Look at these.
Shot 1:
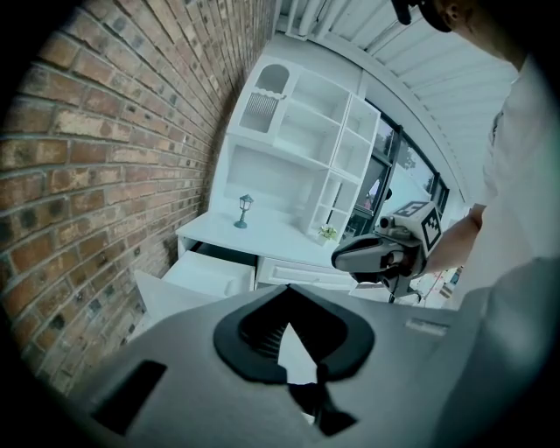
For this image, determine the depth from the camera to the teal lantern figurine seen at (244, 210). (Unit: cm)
about 71.7 centimeters
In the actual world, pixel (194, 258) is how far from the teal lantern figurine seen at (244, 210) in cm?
about 36.0 centimeters
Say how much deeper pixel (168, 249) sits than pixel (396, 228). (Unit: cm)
about 41.9 centimeters
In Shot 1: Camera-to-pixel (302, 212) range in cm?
about 121.1 centimeters
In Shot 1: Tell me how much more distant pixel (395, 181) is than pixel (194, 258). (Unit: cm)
about 109.0 centimeters
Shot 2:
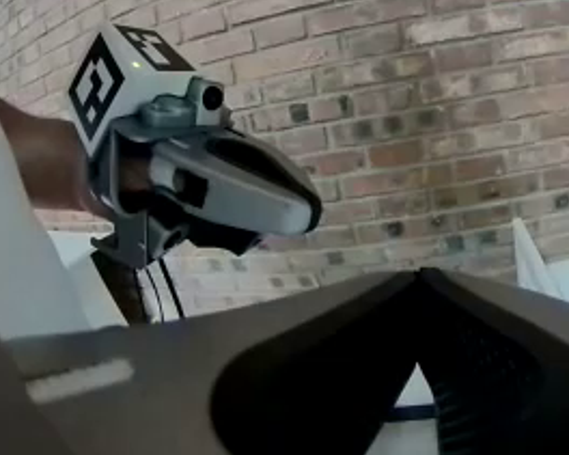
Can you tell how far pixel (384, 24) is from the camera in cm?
about 51.5 centimeters
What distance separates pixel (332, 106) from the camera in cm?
about 63.9 centimeters
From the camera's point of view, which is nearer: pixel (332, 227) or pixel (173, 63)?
pixel (173, 63)
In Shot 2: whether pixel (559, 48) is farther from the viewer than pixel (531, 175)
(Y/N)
N
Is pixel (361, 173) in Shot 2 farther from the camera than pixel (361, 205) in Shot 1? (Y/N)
N
